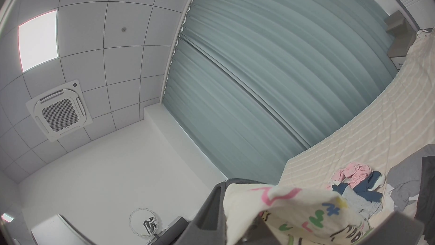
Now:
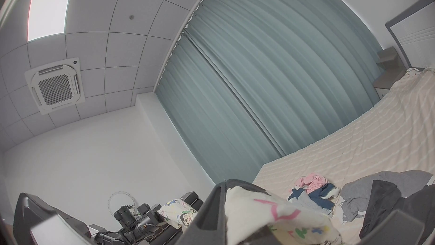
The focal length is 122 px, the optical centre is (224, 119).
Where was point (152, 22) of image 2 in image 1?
[146, 30]
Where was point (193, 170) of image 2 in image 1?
[212, 176]
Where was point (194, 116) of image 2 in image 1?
[205, 120]
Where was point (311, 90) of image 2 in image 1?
[327, 71]
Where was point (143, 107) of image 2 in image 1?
[153, 119]
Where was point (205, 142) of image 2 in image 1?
[221, 145]
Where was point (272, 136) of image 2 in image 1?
[293, 128]
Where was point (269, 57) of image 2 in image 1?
[275, 42]
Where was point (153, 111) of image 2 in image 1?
[162, 122]
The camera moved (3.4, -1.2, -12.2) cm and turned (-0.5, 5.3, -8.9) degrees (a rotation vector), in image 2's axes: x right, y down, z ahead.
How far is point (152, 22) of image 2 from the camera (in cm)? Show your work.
Match in image 1: (146, 30)
Lens distortion: too large to triangulate
Estimated depth ≈ 133.8 cm
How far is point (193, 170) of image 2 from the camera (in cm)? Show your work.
Match in image 1: (212, 176)
Lens distortion: small
Corrected for the turn = (212, 176) rotated by (0.5, -5.3, 8.9) degrees = (192, 172)
Parallax in y = 172 - 170 = 2 px, too small to triangulate
Estimated depth ≈ 228.5 cm
